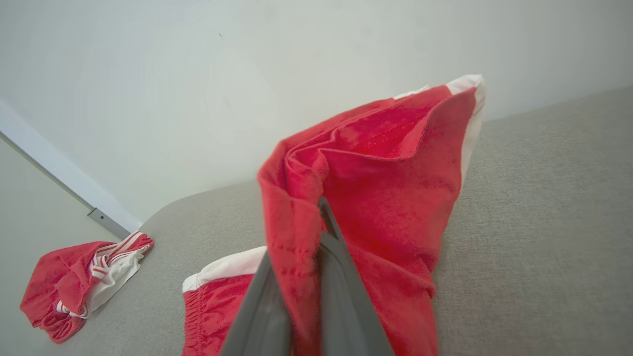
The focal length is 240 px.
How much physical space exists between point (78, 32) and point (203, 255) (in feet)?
2.135

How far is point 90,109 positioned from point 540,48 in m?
1.073

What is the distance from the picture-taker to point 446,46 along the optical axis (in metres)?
0.373

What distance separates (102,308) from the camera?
1.263 feet

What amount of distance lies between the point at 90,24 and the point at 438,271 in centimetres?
82.3

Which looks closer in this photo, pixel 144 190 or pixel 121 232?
pixel 144 190

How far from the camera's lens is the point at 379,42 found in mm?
395

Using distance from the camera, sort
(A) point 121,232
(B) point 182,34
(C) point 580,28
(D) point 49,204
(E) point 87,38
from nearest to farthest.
(C) point 580,28, (B) point 182,34, (E) point 87,38, (D) point 49,204, (A) point 121,232

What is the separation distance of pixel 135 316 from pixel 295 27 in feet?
1.671

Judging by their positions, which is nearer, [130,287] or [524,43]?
[524,43]

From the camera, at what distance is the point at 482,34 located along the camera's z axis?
349 mm

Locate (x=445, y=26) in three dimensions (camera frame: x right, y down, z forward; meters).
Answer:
(0.194, -0.257, 0.356)

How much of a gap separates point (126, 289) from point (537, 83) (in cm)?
73.8

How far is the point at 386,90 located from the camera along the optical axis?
17.33 inches

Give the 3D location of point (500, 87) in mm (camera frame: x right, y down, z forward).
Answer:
(300, -179, 386)

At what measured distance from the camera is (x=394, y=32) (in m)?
0.380

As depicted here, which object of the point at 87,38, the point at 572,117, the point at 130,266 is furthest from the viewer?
the point at 87,38

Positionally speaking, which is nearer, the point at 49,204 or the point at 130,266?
the point at 130,266

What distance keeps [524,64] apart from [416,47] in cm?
16.3

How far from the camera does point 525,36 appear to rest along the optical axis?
0.334m

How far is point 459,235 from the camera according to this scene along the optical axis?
20.0cm

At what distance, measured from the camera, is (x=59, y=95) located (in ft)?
2.296

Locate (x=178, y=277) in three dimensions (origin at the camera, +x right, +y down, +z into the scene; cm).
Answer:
(-19.4, 11.3, 33.6)
